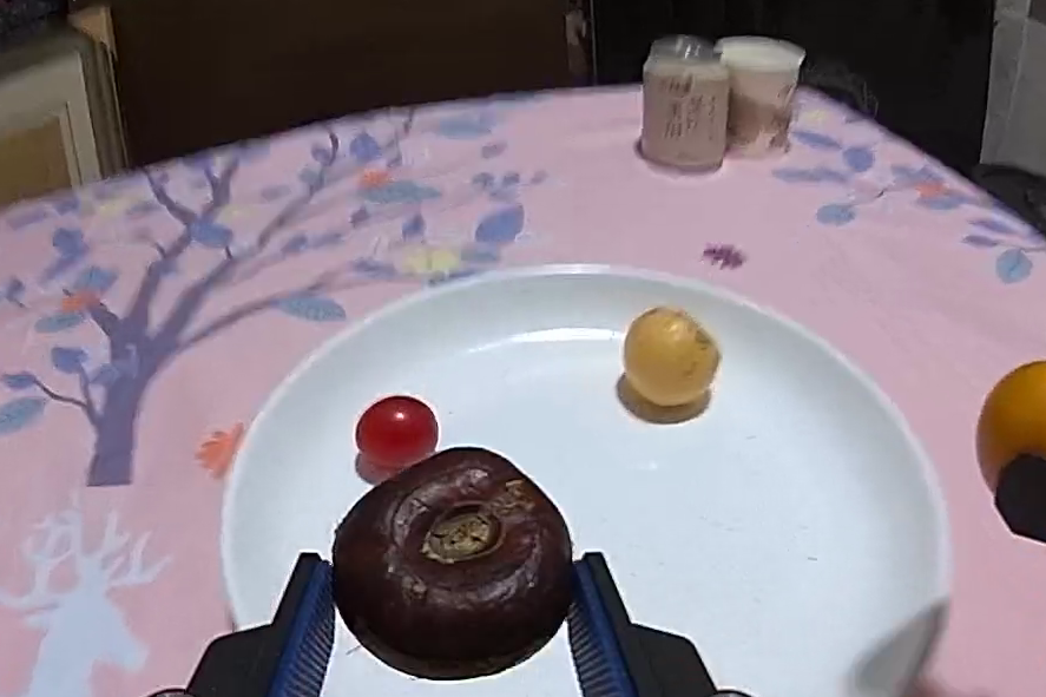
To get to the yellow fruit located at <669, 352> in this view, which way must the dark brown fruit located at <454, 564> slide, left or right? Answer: Right.
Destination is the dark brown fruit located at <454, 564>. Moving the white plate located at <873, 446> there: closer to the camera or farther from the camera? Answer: Closer.
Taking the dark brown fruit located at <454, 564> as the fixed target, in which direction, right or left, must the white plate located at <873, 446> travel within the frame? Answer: Left.
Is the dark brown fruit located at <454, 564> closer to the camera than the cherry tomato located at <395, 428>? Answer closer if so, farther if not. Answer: Closer.
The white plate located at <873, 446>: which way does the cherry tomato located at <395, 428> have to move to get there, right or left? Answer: Right.
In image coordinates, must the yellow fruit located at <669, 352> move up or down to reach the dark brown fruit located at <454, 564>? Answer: Down.
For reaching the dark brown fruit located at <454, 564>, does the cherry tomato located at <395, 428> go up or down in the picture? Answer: Down.
